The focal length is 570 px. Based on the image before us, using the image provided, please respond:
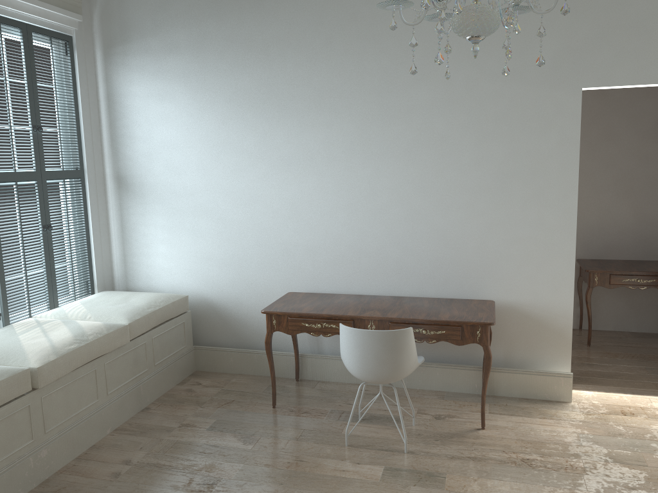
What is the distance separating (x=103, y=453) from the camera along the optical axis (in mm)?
3208

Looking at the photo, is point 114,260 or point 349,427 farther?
point 114,260

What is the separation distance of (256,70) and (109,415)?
2485 millimetres

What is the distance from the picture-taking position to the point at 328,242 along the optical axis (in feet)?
13.4

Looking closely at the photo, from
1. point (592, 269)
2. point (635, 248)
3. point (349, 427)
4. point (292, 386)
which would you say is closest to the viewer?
point (349, 427)

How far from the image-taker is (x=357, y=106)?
3896 millimetres

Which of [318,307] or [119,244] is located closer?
[318,307]

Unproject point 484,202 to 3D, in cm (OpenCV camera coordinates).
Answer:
(103, -29, 376)

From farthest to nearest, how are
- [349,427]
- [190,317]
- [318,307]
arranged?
[190,317], [318,307], [349,427]

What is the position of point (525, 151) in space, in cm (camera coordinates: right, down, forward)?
(126, -61, 365)

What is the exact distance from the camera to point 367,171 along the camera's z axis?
3945 millimetres

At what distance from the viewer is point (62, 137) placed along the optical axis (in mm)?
4084

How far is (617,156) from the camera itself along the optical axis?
497 cm

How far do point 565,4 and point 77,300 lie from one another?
3678 mm

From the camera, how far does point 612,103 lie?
4917 millimetres

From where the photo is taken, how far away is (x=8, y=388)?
8.88 ft

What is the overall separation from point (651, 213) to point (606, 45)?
212cm

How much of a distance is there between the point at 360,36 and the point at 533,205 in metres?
1.60

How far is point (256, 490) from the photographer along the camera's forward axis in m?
2.80

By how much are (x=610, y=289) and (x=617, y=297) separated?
0.29ft

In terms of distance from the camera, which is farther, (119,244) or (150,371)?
(119,244)

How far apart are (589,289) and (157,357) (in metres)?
3.44

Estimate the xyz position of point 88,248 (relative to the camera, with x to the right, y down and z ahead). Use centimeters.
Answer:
(-183, 2, 434)
